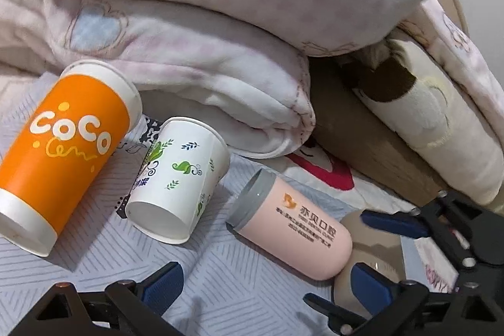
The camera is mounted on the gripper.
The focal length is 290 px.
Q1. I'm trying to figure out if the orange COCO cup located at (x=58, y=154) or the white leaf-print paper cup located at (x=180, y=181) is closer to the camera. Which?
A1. orange COCO cup

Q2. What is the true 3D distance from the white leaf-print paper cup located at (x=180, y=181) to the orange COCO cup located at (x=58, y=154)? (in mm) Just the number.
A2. 86

